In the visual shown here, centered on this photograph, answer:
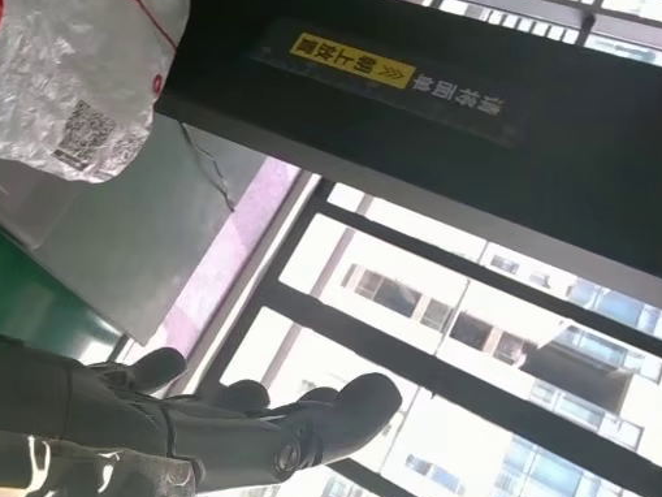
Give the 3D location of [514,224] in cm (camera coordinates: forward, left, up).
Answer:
(35.0, -10.6, 1.4)

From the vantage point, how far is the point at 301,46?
16.14 inches

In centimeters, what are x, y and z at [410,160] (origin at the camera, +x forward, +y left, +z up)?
(36.9, -4.9, 5.6)

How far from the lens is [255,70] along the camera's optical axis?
408mm

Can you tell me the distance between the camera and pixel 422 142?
372mm

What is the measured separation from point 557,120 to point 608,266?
0.307 feet

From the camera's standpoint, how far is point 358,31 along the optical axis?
1.339 feet

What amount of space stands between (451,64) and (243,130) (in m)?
0.149

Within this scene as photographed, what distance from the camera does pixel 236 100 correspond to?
401 mm

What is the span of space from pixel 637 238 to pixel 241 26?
0.301 m

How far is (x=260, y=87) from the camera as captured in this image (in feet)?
1.319

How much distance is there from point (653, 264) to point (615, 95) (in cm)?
10.8

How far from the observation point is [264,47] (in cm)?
41.3

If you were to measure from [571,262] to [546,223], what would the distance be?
1.18 inches

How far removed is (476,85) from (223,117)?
6.83 inches

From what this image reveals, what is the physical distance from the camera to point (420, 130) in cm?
37.5

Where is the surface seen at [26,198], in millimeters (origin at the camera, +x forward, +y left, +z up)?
(426, 248, 41)

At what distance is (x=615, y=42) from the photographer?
3034 millimetres
